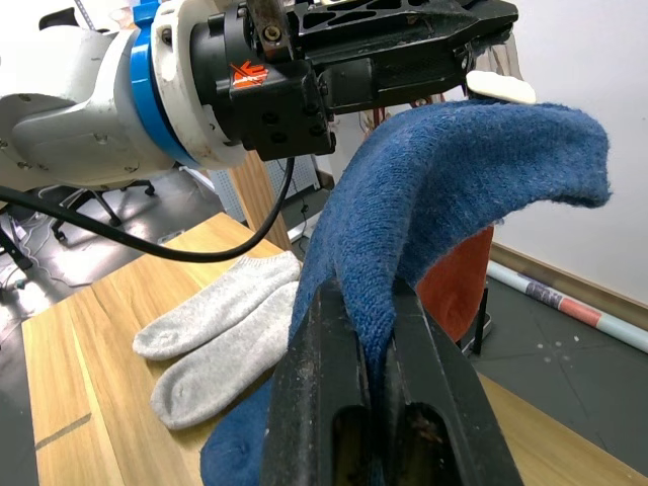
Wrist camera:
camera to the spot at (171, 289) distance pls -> 49.9cm
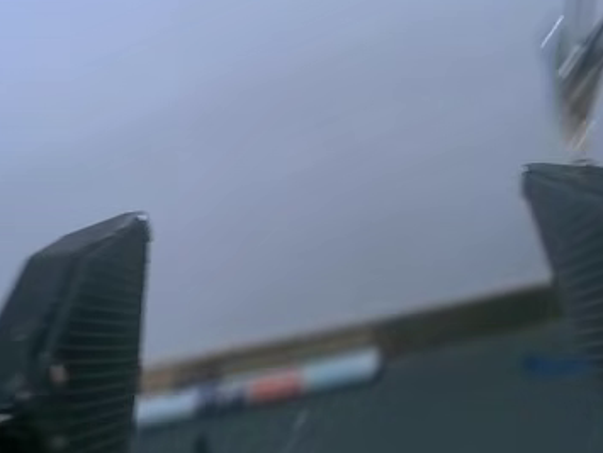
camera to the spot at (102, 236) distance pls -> 9.4cm
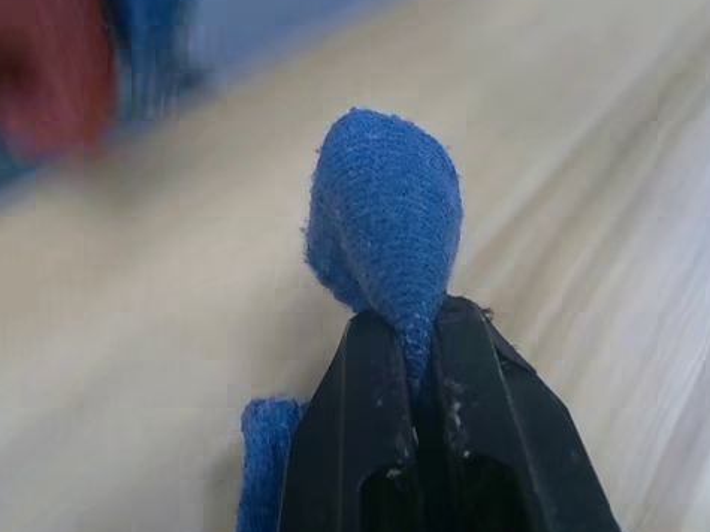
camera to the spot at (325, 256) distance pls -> 10.7cm
